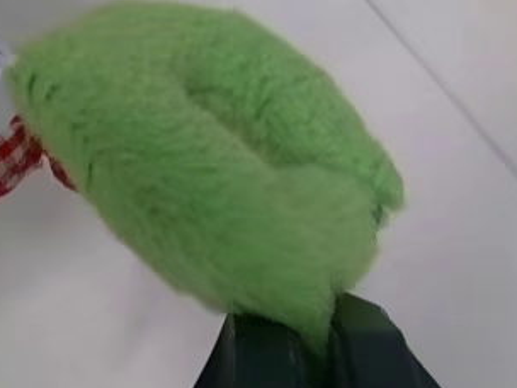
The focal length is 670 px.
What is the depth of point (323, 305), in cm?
8.0
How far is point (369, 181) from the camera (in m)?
0.102
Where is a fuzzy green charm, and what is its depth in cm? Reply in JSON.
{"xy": [208, 142], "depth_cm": 8.6}
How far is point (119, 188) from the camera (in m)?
0.086
